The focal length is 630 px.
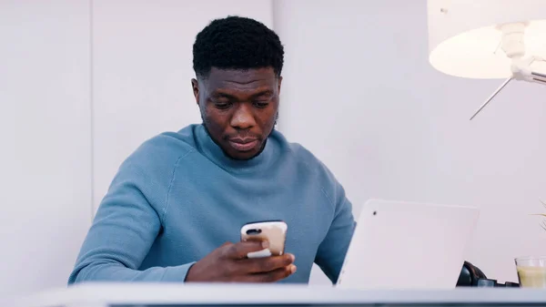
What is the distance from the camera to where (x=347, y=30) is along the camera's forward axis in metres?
2.36

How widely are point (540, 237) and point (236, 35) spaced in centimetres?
114

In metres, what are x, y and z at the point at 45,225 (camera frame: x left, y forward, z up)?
(0.72, 1.99, -0.23)

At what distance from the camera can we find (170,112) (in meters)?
2.20

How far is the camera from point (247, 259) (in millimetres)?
1047

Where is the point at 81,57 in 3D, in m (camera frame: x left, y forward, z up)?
(0.63, 2.08, 0.31)

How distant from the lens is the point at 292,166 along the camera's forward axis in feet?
5.67

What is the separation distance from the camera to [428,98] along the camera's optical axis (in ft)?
7.08

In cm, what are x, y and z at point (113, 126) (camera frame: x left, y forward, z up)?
(53, 210, 9)

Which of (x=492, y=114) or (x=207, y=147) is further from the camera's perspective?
(x=492, y=114)

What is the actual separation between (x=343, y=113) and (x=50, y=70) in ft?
3.36

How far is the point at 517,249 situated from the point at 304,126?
872 mm

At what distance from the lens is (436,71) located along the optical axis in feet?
7.09

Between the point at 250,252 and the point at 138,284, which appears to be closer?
the point at 138,284

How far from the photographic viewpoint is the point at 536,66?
148 centimetres

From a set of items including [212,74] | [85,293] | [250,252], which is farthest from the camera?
[212,74]

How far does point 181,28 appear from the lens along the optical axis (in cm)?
227

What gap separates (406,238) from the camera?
109 centimetres

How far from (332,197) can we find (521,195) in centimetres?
66

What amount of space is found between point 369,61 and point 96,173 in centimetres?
104

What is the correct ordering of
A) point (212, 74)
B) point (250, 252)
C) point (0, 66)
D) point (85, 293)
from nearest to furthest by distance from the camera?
point (85, 293) → point (250, 252) → point (212, 74) → point (0, 66)

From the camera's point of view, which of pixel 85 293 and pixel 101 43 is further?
pixel 101 43

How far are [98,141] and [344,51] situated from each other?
950 mm
